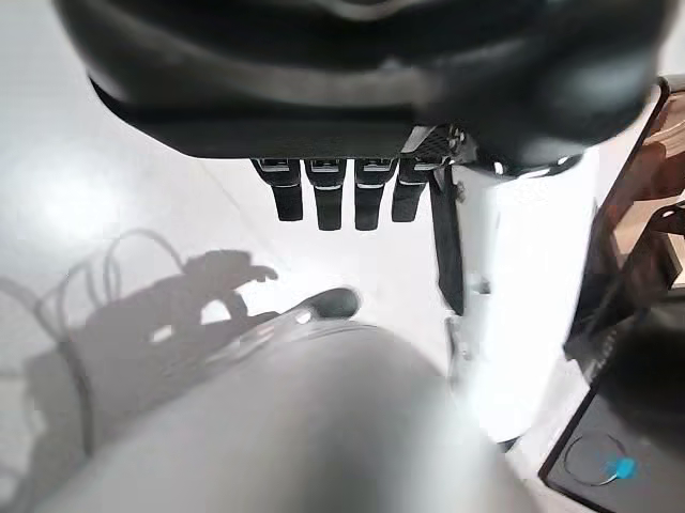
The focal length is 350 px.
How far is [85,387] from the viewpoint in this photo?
39.2cm

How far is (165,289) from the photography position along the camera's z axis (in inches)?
16.59

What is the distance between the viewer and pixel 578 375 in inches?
31.85

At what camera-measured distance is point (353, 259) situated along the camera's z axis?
0.520 metres

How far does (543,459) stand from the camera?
2.460ft
